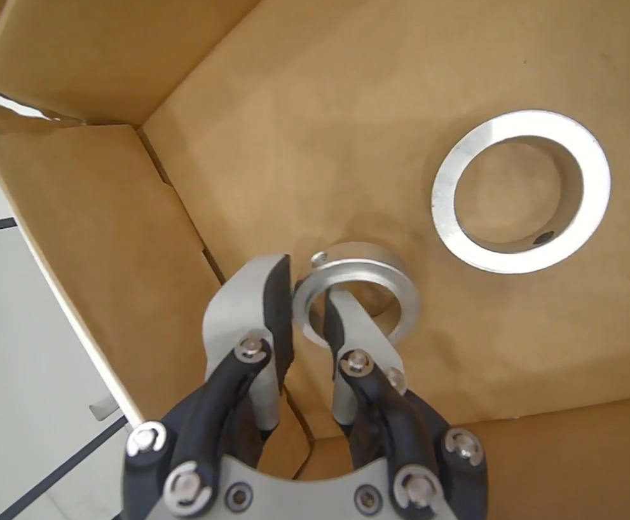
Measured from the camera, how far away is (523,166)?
0.348 feet

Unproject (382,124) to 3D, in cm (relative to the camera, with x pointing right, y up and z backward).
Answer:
(2.5, 5.1, -11.9)

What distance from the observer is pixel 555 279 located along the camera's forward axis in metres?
0.110

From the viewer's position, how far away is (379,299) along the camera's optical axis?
0.132 metres

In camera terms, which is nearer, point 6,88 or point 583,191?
point 583,191

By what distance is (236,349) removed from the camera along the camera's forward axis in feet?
0.261

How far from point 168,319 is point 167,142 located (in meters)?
0.091

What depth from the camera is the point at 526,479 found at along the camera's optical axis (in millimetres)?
103

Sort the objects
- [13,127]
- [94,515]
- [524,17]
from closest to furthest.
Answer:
[524,17], [13,127], [94,515]

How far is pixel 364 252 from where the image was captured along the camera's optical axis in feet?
0.386

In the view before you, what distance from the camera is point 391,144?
0.393 feet

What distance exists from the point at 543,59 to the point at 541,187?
4.0 centimetres

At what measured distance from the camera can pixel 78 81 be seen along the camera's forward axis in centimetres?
12.4

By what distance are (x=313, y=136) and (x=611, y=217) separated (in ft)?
0.360

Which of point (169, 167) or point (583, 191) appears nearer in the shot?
point (583, 191)

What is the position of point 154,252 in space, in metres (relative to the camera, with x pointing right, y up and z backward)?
(-0.077, 0.004, -0.144)

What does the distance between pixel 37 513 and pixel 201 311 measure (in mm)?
514

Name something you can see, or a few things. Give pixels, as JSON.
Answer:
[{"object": "small ring", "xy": [365, 269]}, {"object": "larger ring", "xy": [589, 191]}]
